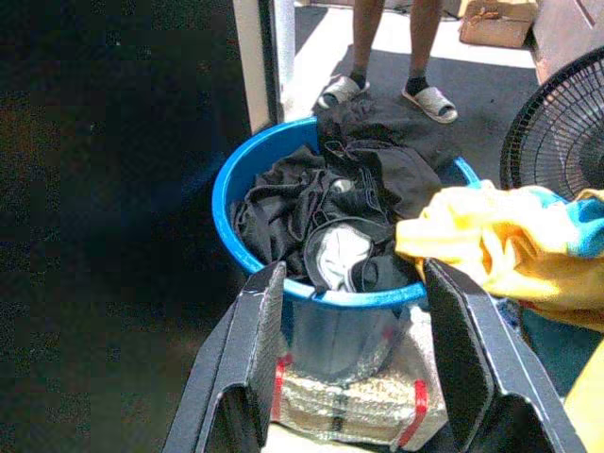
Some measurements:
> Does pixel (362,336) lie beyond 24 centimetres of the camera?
Yes.
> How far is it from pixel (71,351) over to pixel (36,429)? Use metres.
Around 0.06 metres.
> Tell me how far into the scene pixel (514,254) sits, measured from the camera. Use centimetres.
Around 33 centimetres.
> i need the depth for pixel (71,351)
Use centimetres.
Around 32 centimetres.
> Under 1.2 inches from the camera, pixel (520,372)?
No.
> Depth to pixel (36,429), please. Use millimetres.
Around 300 millimetres.
